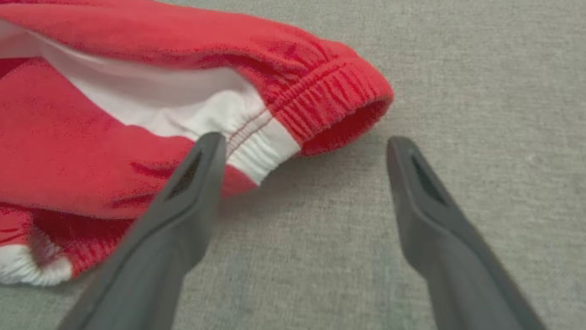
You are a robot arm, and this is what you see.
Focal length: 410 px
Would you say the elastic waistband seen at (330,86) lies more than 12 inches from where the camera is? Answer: No
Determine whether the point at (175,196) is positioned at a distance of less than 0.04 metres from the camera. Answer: No
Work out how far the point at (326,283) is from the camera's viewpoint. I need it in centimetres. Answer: 13.3 centimetres
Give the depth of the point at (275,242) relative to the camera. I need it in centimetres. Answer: 14.4 centimetres
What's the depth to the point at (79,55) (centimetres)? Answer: 14.1 centimetres
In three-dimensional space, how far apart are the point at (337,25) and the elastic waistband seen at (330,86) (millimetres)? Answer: 105 millimetres
